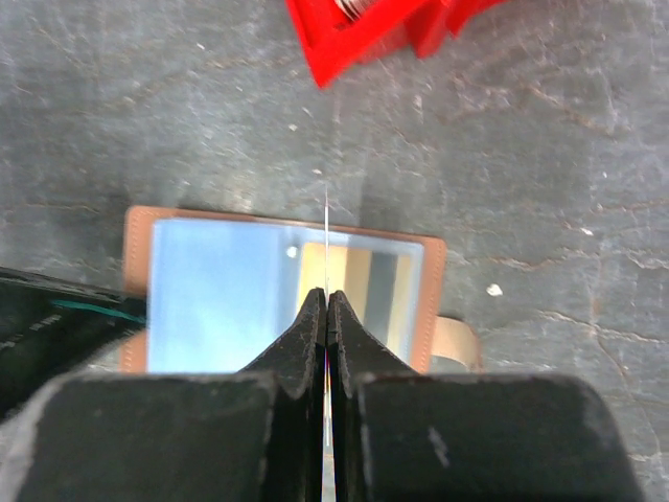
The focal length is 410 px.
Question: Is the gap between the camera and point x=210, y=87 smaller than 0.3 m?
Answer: Yes

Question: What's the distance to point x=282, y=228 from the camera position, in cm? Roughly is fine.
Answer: Roughly 21 cm

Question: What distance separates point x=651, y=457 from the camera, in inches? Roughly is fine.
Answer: Roughly 9 in

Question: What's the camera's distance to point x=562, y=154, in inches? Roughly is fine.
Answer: Roughly 8 in

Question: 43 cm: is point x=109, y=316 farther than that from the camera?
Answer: No

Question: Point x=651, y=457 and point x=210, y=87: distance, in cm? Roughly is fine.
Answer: Roughly 31 cm

